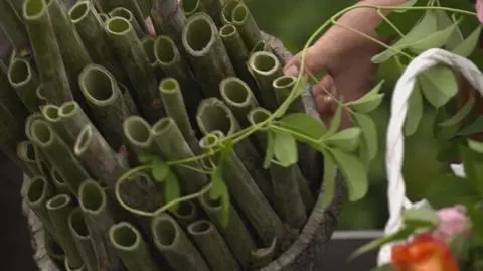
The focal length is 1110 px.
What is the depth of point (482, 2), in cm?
143.6
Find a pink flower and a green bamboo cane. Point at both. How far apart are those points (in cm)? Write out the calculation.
Pink flower: pixel (451, 222), depth ≈ 122.1 cm
Green bamboo cane: pixel (246, 191), depth ≈ 150.9 cm
Difference across the image ≈ 22.6 cm
Depth difference = 150.9 - 122.1 = 28.8 cm
Distance = √(difference across the image² + depth difference²) = √(22.6² + 28.8²) = 36.6 cm
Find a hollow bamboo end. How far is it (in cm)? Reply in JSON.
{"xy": [199, 34], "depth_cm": 153.7}
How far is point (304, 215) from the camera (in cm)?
158.8
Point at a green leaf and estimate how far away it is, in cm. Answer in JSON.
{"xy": [384, 241], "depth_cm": 119.9}
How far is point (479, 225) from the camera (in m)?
1.203
